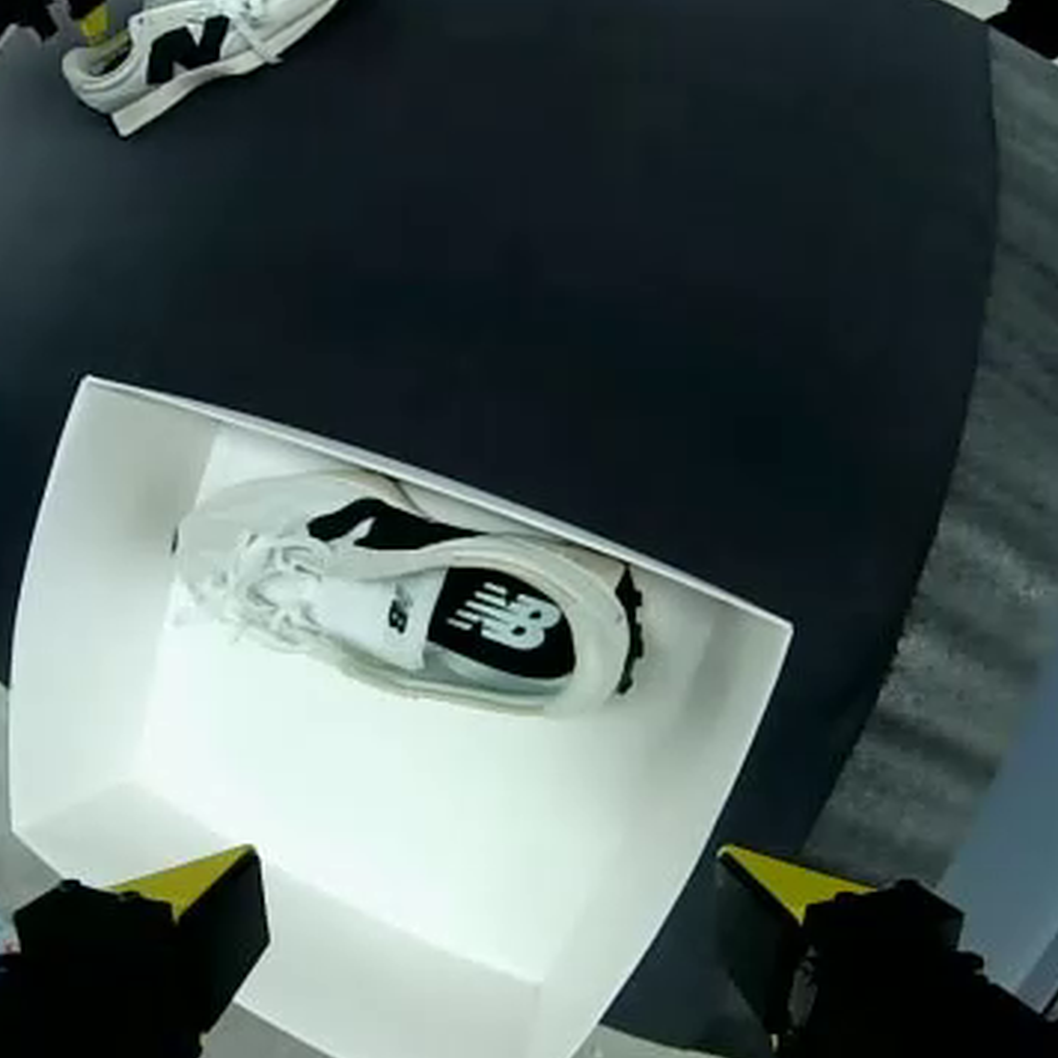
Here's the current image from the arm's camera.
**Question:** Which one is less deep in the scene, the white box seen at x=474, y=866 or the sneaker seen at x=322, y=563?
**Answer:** The sneaker.

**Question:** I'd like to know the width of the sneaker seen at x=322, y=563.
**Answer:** 8.7 cm.

